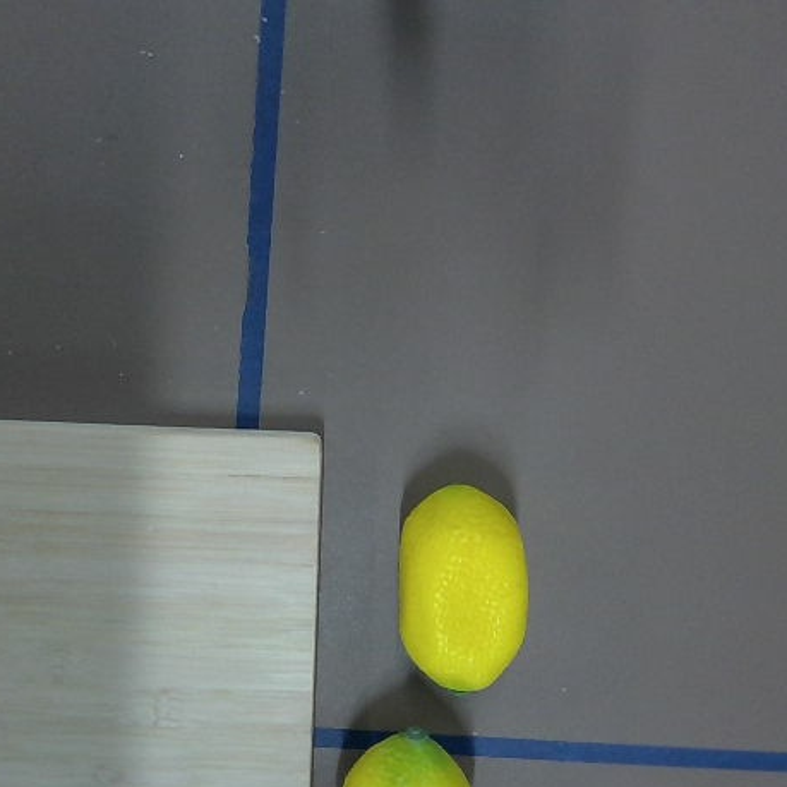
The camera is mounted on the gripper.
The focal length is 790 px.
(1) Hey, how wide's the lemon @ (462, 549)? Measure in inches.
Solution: Maybe 2.0 inches.
